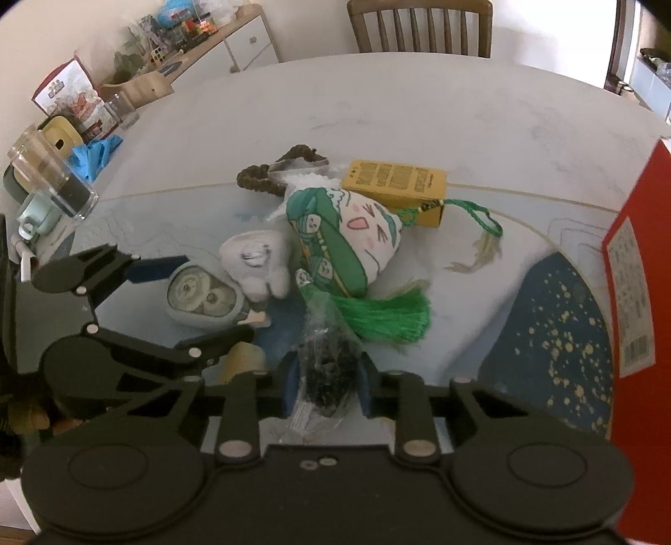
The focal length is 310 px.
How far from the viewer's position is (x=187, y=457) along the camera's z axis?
50 mm

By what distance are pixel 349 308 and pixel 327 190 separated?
0.078m

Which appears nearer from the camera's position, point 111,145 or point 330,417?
point 330,417

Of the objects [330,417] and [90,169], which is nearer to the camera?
[330,417]

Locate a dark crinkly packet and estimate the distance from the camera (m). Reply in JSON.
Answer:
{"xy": [331, 361], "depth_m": 0.125}

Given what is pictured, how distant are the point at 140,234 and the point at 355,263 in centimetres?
25.9

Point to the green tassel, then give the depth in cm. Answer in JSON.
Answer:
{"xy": [390, 321], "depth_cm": 17.8}

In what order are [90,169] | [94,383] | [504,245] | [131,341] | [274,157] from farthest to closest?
[90,169] → [274,157] → [504,245] → [131,341] → [94,383]

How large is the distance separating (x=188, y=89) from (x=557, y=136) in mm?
643

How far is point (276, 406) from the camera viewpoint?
91 mm

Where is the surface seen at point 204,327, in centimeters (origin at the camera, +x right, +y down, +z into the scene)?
(-8.8, 2.9, 20.7)

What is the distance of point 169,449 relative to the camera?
0.168 feet

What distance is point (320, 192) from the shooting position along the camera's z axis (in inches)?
7.53

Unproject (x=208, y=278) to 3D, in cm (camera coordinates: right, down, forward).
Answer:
(-9.0, -0.6, 21.8)

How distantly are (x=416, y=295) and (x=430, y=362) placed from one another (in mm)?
43

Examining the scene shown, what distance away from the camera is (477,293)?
0.187 meters

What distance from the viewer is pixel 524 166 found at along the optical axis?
22.6 cm

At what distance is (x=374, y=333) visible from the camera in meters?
0.175

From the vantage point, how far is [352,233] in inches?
7.01
